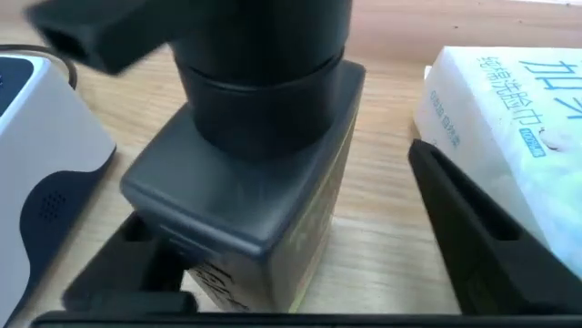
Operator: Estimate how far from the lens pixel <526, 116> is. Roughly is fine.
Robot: Looks like 128mm.
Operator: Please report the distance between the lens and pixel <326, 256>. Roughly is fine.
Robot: The depth is 159mm.
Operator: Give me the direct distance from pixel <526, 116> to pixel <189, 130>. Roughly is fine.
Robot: Roughly 140mm.
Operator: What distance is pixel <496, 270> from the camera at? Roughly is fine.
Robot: About 72mm from the camera.
